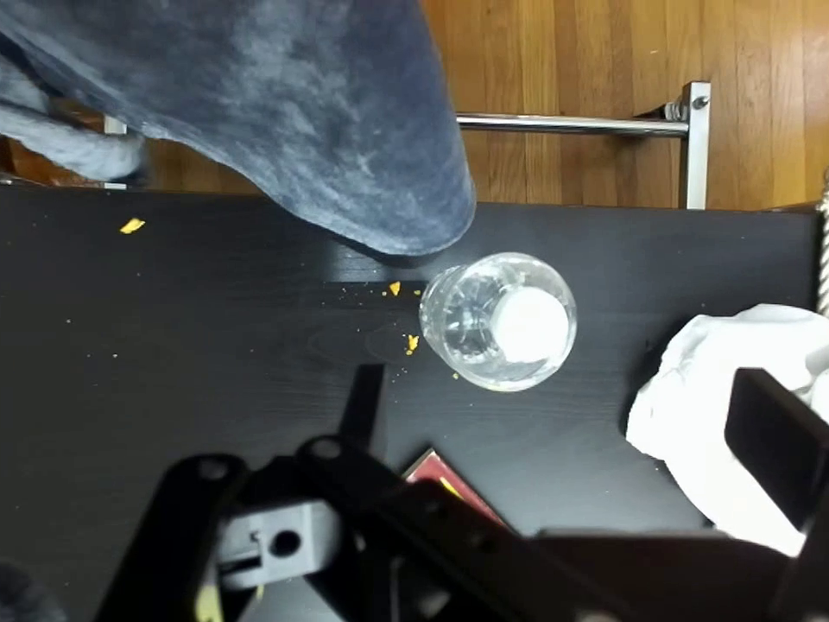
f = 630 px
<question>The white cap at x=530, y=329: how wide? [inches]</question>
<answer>approximately 1.2 in</answer>
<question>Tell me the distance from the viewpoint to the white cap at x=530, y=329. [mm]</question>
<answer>approximately 253 mm</answer>
